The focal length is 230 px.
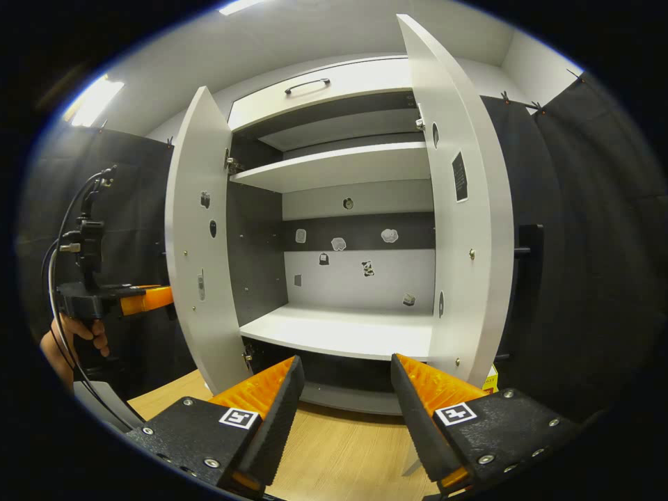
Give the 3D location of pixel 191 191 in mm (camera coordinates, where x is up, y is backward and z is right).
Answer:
(131, -351, -276)

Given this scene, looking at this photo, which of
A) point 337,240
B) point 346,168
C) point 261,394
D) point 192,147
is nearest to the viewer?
point 261,394

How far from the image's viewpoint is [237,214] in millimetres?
530

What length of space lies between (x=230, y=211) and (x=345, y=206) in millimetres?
315

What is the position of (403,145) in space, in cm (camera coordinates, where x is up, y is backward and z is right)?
(21.0, -33.9, 12.1)

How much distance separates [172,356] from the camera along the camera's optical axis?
0.719 metres

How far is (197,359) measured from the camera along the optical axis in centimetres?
31.6

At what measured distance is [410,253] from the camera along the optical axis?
570 millimetres

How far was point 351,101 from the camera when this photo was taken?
39.2 centimetres

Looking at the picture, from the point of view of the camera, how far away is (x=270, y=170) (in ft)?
1.518

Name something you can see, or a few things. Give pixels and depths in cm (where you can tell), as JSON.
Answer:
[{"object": "wooden worktop", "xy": [342, 453]}, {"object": "shoe cabinet", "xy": [342, 166], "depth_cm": 44.9}]

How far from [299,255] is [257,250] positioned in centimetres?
13.8

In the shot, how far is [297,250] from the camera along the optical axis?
0.684 metres

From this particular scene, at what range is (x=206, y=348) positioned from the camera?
343mm

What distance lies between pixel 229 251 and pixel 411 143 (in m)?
0.478

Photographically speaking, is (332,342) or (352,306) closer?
(332,342)

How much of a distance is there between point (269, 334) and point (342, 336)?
177mm

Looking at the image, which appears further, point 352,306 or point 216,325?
point 352,306
